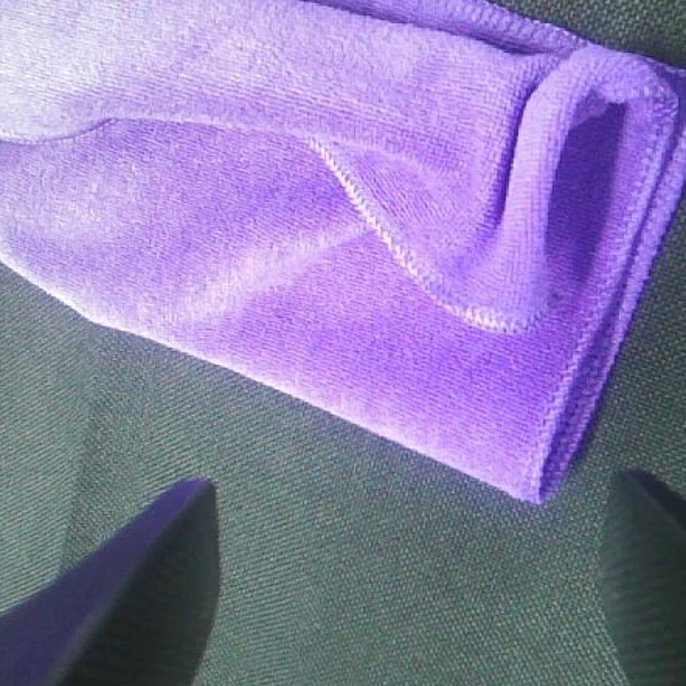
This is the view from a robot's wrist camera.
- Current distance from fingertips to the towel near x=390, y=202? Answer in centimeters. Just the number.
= 12.1
